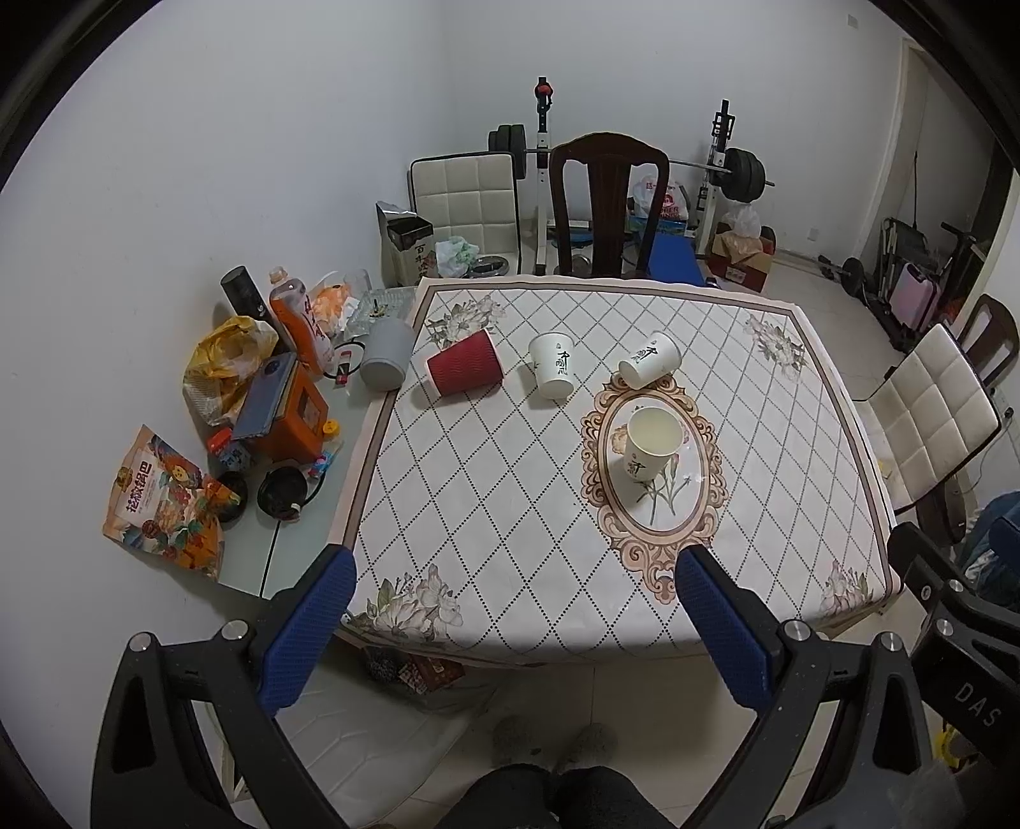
- If the photo were rotated 180 degrees, which side of the grey cup seen at column 384, row 362 would the white cup seen at column 553, row 365 be on, right or left?
Options: right | left
- left
- Which side of the white cup seen at column 553, row 365 is the grey cup seen at column 384, row 362 on, left or right?
Options: right | left
- left
